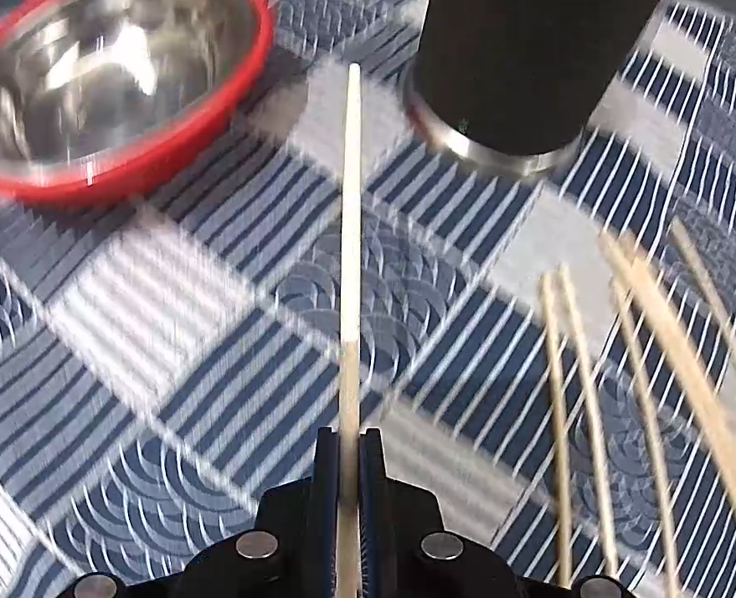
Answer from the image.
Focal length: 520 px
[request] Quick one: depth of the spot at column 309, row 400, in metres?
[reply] 0.216 m
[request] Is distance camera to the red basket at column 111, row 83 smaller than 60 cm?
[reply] yes
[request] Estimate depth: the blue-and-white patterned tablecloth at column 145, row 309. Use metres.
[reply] 0.223 m
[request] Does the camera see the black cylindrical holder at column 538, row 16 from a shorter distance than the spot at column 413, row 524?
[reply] no
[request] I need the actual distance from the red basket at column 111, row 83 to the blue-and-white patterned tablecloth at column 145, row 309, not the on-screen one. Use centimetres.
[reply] 14.2 cm
